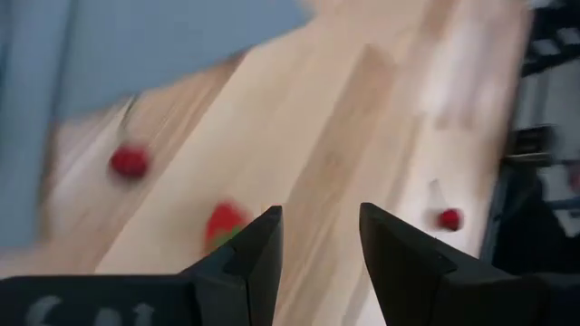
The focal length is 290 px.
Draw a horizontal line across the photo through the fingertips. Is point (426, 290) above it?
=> no
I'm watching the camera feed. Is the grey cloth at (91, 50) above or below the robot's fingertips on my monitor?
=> above
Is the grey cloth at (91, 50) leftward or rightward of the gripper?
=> left
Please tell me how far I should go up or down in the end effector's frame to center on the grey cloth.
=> up 6.2 centimetres
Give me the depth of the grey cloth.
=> 18.4 centimetres
